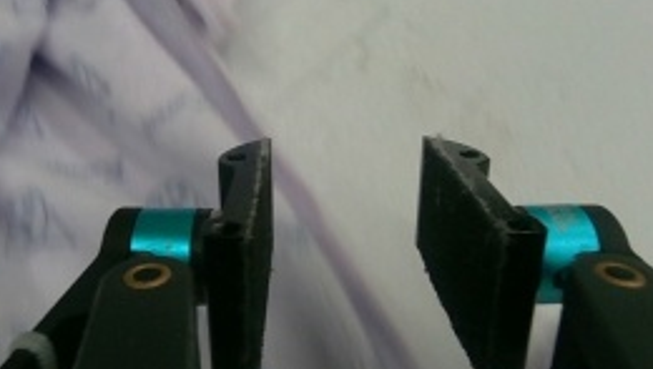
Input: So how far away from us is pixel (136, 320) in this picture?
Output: 0.060 m
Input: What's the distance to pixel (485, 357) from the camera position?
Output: 0.083 m
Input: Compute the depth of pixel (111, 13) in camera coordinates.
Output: 0.194 m
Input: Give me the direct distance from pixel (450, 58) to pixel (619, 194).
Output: 0.077 m
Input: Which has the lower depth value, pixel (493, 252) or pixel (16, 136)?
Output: Pixel (493, 252)
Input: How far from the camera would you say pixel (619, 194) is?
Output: 0.185 m
